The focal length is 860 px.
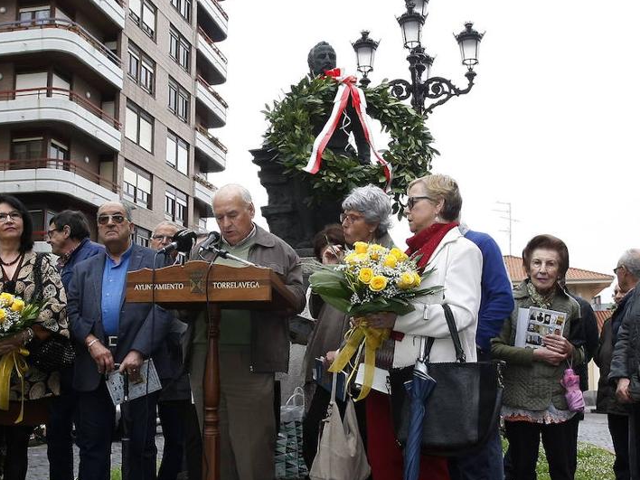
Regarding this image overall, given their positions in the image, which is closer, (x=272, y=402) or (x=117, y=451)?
(x=272, y=402)

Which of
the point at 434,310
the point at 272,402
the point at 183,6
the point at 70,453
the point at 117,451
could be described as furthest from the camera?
the point at 183,6

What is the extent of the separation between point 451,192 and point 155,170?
38.6 meters

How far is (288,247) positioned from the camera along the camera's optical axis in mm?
5182

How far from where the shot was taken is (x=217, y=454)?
4453 millimetres

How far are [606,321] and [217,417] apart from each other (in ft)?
13.7

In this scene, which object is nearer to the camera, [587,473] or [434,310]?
[434,310]

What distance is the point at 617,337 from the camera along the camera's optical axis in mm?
5246

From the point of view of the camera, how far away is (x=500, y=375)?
16.2 feet

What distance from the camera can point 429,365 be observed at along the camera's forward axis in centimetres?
417

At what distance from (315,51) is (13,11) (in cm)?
3022

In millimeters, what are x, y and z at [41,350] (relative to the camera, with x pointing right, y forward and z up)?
(-1637, 4989, -647)

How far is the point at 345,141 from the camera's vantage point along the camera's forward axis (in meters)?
8.44

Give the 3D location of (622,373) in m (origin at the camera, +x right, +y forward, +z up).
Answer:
(1.80, 5.11, -0.80)

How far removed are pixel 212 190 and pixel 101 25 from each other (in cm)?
1386

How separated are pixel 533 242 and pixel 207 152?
44.4 m

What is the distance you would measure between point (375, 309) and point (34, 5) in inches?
1393

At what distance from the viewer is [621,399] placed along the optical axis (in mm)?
4830

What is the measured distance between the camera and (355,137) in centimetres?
856

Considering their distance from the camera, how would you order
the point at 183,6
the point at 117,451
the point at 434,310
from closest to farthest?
the point at 434,310
the point at 117,451
the point at 183,6

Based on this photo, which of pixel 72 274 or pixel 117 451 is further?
pixel 117 451

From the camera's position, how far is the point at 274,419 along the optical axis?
16.3 feet

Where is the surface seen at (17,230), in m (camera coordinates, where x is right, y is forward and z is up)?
(-1.86, 5.25, 0.06)
